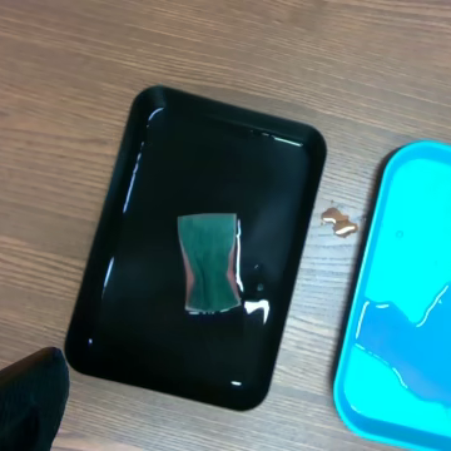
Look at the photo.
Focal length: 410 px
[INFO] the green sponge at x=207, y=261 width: 5.1 cm
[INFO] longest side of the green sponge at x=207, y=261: 9.4 cm
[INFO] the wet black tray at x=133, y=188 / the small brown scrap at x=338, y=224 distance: 21.2 cm
